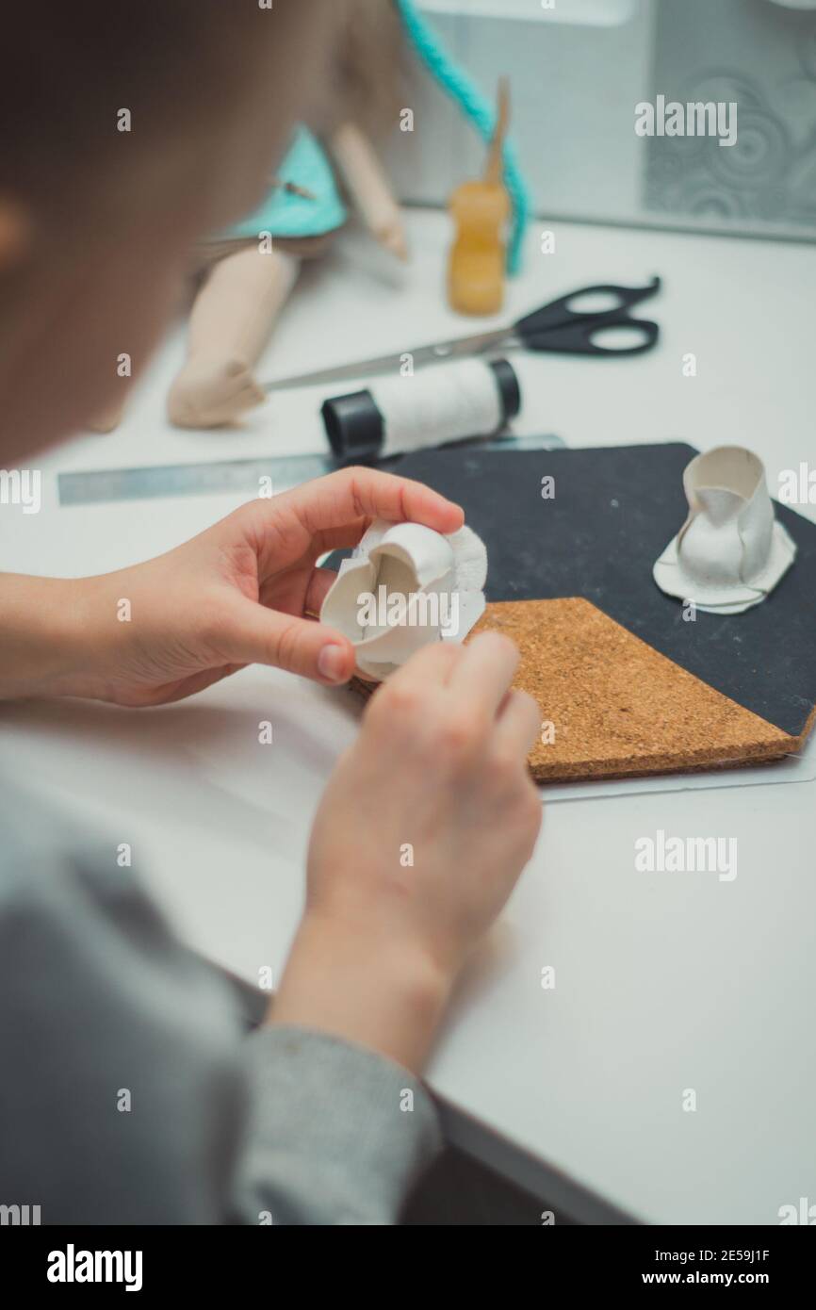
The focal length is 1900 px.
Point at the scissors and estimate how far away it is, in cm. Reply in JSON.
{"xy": [514, 336], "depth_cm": 97.6}
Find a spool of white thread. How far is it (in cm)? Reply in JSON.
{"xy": [423, 409], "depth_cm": 87.8}
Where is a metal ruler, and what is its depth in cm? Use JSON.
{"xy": [231, 474], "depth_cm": 86.7}
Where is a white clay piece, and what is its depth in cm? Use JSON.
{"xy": [726, 536], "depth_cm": 76.5}
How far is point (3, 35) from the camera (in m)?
0.462
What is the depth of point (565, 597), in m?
0.771
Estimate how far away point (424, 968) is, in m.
0.615
